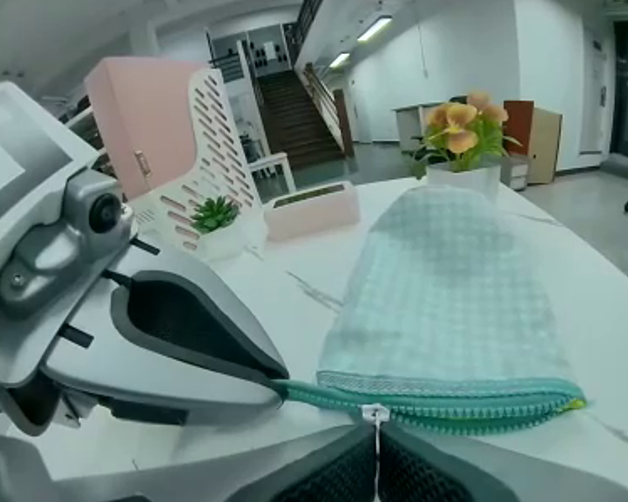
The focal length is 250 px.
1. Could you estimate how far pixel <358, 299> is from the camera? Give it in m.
0.158 metres
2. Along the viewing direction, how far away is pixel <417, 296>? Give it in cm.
14.7 centimetres
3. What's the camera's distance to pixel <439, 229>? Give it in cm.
17.3 centimetres
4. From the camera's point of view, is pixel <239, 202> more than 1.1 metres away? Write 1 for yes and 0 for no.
0
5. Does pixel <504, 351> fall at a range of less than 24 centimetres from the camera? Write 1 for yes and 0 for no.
1
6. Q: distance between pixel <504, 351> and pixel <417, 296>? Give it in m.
0.063 metres
